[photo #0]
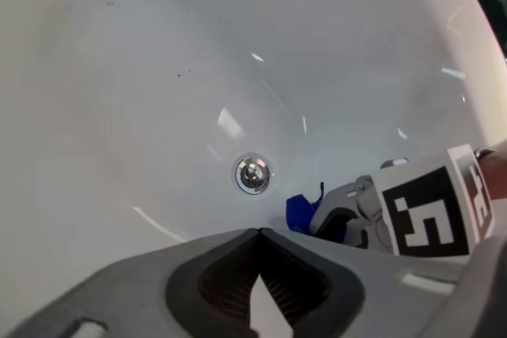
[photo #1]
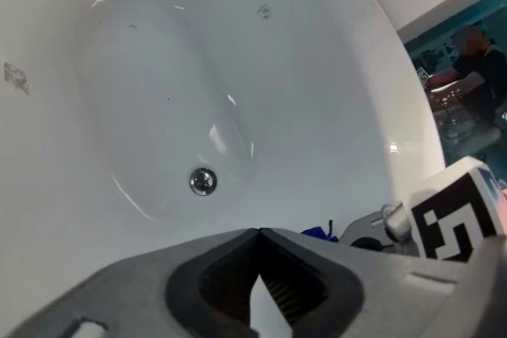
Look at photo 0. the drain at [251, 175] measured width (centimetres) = 7.6
